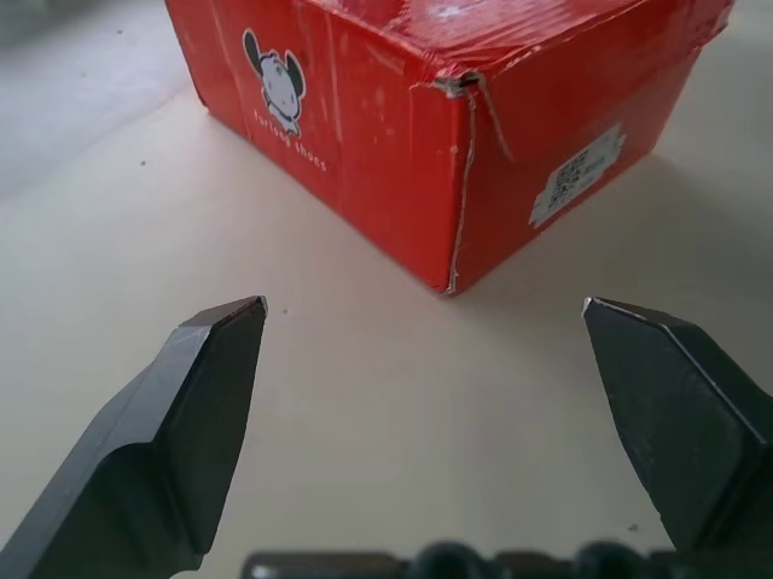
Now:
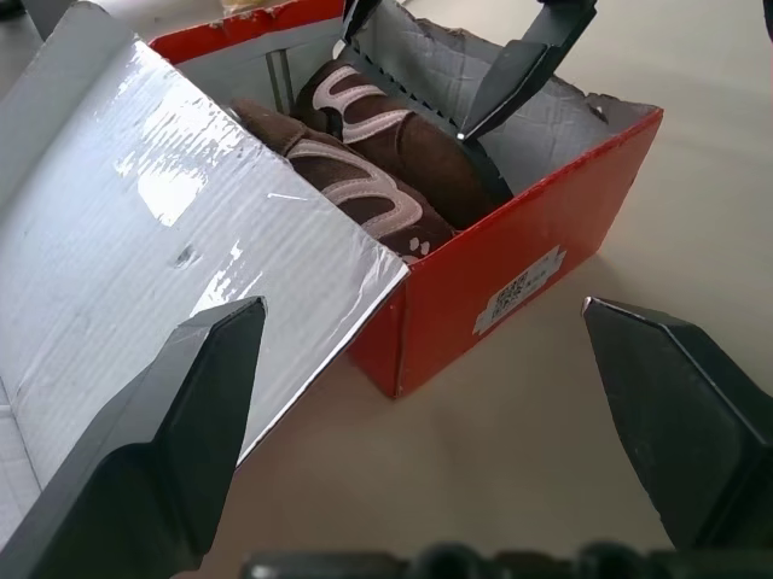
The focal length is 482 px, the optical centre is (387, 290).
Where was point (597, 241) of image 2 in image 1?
[655, 135]
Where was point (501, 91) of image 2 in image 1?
out of view
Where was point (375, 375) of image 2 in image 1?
[423, 270]
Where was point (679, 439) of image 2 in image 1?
on the gripper
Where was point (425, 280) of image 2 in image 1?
[491, 108]
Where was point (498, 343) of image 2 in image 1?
[555, 240]
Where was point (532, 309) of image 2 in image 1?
[588, 207]
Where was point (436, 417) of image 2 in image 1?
[495, 313]
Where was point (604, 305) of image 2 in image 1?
on the gripper
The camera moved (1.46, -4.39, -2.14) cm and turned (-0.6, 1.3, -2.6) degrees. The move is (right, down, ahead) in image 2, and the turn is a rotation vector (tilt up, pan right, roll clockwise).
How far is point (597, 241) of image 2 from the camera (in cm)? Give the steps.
Match in image 1: (655, 135)
Lens distortion: small
Without the rotation = (655, 135) rotated by (0.6, -1.3, 2.6) degrees = (648, 143)
Parallax in y = 143 - 241 = -98 px
Pixels from centre = 143 - 290 = -147 px
Depth = (focal length * move down - pixels from centre * move ahead) / parallax = (482 * (-4.39) - (-147) * (-2.14)) / (-98) = (-2115.98 - 314.58) / (-98) = -2430.56 / (-98) = 24.8 cm
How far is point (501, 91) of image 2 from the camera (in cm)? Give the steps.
Match in image 1: out of view, so can't triangulate
Depth ≈ 20.7 cm
